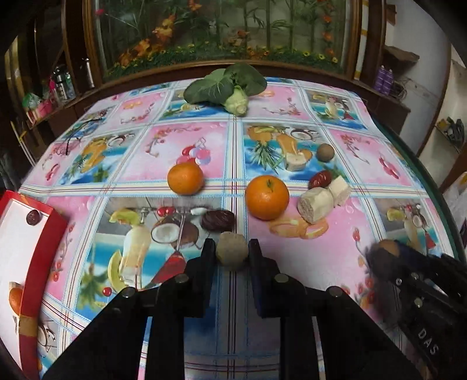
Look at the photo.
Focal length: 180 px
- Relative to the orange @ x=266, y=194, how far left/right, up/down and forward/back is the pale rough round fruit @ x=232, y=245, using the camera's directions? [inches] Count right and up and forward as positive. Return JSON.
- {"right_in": -1.0, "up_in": -1.3, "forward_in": -0.7}
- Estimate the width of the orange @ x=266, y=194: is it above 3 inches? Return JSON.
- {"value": false}
